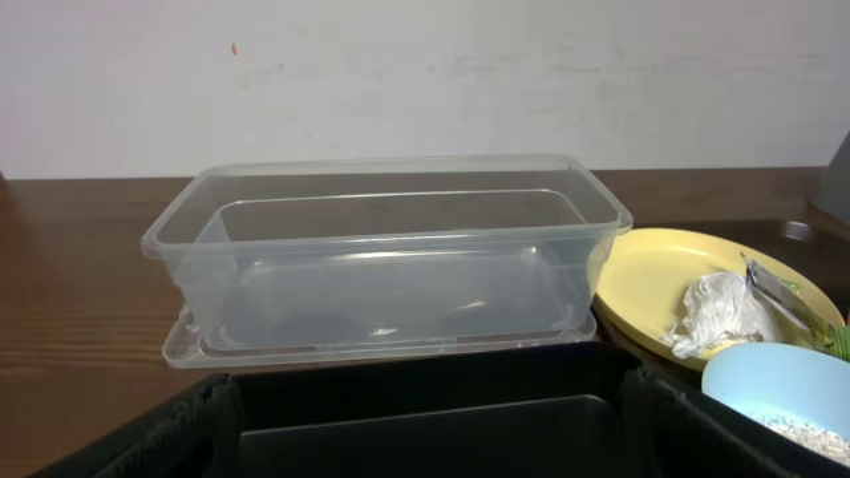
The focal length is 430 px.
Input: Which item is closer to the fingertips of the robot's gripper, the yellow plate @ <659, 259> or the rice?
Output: the rice
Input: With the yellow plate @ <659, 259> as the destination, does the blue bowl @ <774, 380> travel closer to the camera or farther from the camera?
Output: farther
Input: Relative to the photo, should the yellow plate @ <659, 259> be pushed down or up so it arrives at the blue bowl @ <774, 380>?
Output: down
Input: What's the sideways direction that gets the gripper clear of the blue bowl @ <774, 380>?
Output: left
